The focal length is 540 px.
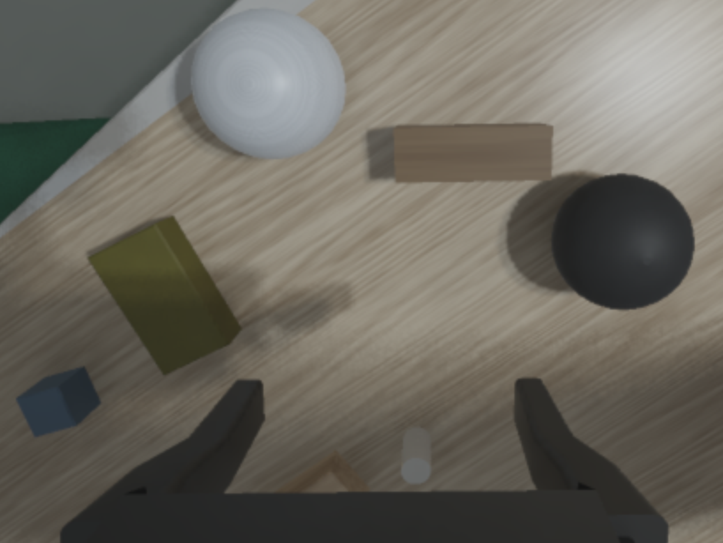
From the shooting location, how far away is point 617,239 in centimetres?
22.1

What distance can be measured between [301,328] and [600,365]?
0.571 ft

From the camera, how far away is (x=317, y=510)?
0.300 feet

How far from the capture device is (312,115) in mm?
230

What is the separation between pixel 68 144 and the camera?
1.262 metres

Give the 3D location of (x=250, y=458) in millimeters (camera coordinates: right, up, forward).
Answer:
(-63, -110, 351)

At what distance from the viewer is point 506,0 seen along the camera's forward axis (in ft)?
0.830

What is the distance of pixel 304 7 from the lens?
0.267 metres

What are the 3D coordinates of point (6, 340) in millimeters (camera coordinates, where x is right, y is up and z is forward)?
(-196, -36, 343)

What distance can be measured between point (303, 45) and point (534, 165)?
0.118 m

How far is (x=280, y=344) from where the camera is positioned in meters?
0.325

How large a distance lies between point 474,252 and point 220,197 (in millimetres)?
141

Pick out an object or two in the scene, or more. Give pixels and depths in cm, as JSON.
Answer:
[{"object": "cube", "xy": [59, 402], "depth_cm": 32.3}, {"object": "ball", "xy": [623, 241], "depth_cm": 22.0}, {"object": "block", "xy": [472, 152], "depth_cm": 24.9}, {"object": "cap", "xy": [416, 455], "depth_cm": 30.7}]

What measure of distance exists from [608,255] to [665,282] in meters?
0.029

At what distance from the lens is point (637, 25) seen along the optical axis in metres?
0.248
